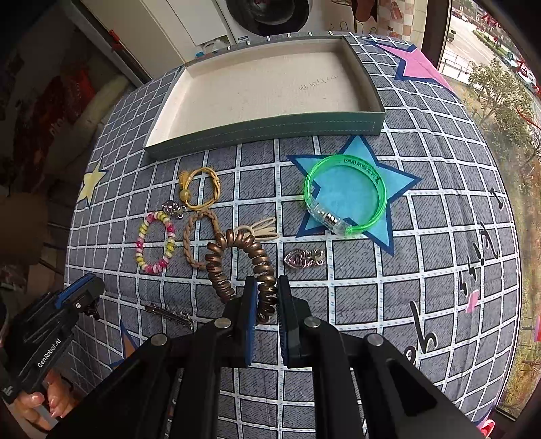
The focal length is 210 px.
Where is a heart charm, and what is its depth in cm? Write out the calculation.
Position in the image: (303, 260)
Endpoints: (283, 259), (324, 258)
Size in the image = √((324 - 283)² + (259 - 258)²) = 41 px
Actual size ≈ 3.5 cm
Distance = focal length × actual size / size in the image = 210 × 3.5 / 41 = 17.9 cm
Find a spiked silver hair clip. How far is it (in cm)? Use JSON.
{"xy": [169, 312], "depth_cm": 18.9}
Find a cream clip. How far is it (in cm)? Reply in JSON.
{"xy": [260, 231], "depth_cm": 19.0}
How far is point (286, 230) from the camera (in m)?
0.186
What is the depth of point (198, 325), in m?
0.184
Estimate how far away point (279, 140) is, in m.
0.215
